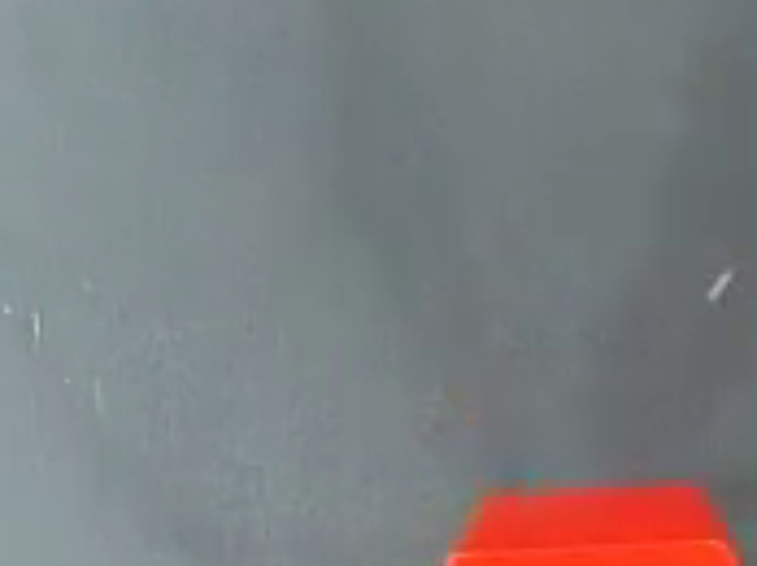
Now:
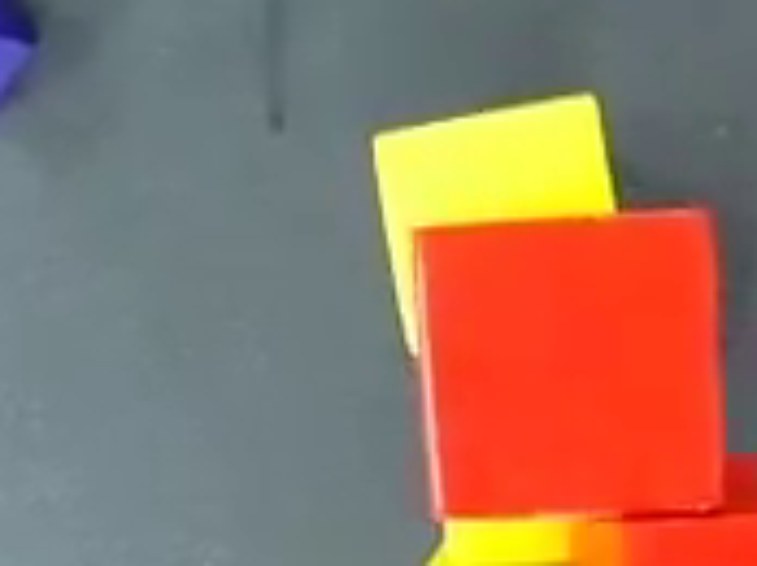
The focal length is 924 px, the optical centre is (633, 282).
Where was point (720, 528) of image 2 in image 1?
moved
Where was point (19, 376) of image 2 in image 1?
out of view
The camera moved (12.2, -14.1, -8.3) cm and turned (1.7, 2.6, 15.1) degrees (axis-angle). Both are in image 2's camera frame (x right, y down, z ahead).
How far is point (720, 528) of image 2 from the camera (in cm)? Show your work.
Same point in image 1: it moved, so can't triangulate
Estimated depth ~ 9.0 cm
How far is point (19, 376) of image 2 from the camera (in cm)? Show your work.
Same point in image 1: out of view, so can't triangulate
Estimated depth ~ 21.3 cm
